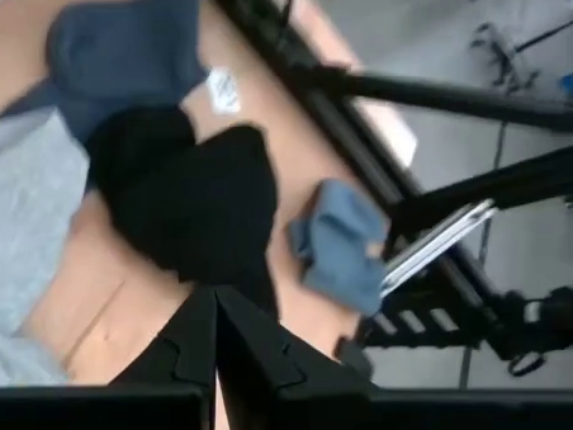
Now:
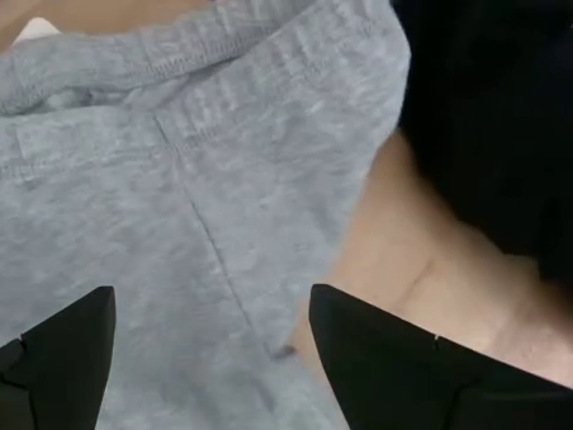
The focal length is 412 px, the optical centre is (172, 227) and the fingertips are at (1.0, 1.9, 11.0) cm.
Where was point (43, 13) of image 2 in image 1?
out of view
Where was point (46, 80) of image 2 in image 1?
out of view
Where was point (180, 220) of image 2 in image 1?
out of view
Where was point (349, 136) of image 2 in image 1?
[54, 206]
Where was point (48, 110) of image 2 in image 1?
out of view
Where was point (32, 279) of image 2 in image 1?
out of view
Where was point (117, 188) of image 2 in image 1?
out of view
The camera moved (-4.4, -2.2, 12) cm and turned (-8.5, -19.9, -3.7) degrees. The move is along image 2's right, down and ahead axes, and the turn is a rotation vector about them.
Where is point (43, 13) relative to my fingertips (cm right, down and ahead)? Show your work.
Match in image 1: out of view, so can't triangulate
Estimated depth ≈ 15.5 cm
Right of the camera ≈ -4.9 cm
Down from the camera ≈ -8.2 cm
From the fingertips = (right, down, depth) − fingertips = (-4.9, -8.2, 15.5) − (1.0, 1.9, 11.0) = (-5.9, -10.1, 4.5) cm
If I closed now, would that point be between the fingertips? no
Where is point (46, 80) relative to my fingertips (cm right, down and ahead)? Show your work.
Match in image 1: out of view, so can't triangulate
Estimated depth ≈ 13.9 cm
Right of the camera = (x − centre x) × depth / focal length = (46 − 172) × 13.9 / 412 = -4.3 cm
Down from the camera = (y − centre y) × depth / focal length = (80 − 227) × 13.9 / 412 = -5.0 cm
From the fingertips = (right, down, depth) − fingertips = (-4.3, -5.0, 13.9) − (1.0, 1.9, 11.0) = (-5.3, -6.9, 2.9) cm
If I closed now, would that point be between the fingertips? no
